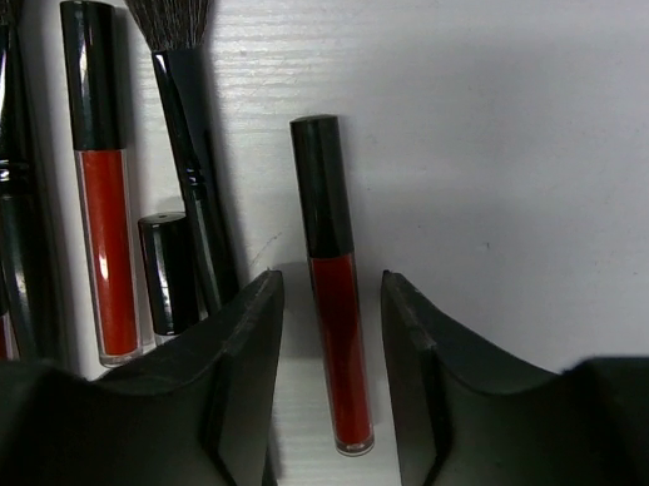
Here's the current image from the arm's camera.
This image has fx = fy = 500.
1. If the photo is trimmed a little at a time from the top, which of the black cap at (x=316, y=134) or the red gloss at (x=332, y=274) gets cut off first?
the black cap
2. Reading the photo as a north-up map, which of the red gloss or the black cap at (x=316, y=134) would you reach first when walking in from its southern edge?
the red gloss
